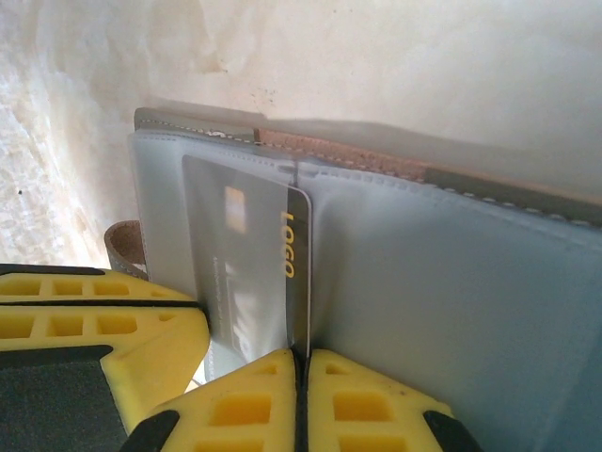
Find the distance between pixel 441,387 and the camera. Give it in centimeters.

6.9 cm.

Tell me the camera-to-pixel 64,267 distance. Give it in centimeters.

12.0 cm.

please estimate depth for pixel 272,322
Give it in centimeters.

9.7 cm.

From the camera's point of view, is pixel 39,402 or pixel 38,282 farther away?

Pixel 38,282.

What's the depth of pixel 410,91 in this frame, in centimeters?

6.4 cm.

